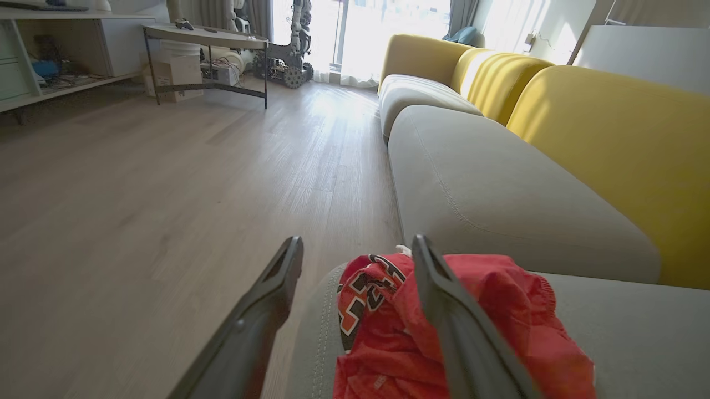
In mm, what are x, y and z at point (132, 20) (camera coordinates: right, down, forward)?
(-1437, -1167, 1745)

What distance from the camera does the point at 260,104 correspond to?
2.360 meters

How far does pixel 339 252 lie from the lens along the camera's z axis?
3.135ft

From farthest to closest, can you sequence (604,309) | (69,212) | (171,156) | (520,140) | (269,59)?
(269,59) → (171,156) → (520,140) → (69,212) → (604,309)

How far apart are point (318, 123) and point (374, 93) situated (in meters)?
1.633

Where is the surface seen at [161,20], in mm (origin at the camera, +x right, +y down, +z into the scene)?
(-1532, -1435, 2162)

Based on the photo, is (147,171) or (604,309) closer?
(604,309)

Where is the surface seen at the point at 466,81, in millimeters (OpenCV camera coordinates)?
(907, -944, 2200)

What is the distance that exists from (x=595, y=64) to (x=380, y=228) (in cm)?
146.0

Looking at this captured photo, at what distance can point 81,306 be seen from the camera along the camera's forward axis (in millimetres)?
655

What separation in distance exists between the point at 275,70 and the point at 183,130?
5.880ft

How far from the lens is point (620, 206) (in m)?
0.783

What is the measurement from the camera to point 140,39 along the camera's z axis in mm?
1853

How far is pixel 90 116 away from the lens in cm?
161.7

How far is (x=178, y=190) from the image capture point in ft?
3.681

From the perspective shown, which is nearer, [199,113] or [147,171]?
[147,171]

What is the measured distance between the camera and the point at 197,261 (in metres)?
0.827

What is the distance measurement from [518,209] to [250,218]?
87.1cm

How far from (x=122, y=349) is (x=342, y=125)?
1874 millimetres

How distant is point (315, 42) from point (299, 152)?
2636 mm

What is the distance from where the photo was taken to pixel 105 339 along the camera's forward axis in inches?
23.72

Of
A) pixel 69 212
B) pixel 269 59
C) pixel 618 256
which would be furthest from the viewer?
pixel 269 59
